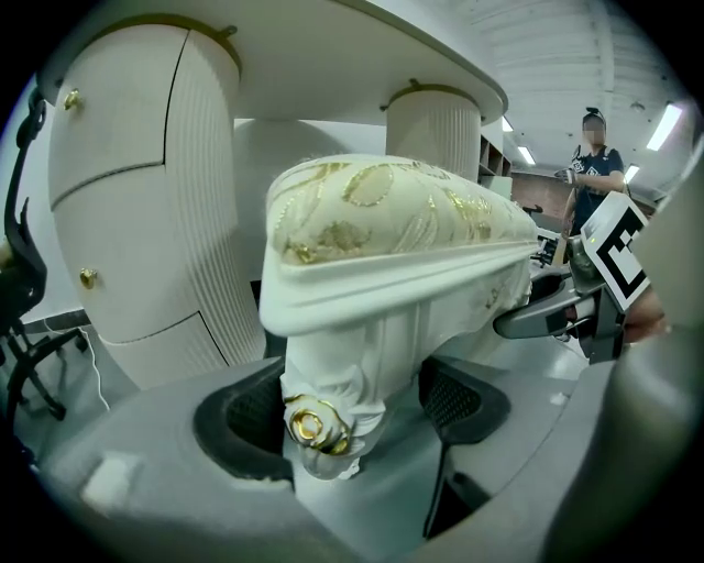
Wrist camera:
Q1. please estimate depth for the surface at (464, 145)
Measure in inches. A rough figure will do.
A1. 12 inches

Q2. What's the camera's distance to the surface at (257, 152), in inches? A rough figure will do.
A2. 19 inches

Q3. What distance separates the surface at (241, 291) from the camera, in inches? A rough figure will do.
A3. 14 inches

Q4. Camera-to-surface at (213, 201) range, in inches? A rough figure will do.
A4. 9 inches

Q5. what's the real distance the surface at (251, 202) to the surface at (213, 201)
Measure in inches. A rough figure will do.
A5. 16 inches

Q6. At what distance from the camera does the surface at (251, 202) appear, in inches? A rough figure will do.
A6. 22 inches

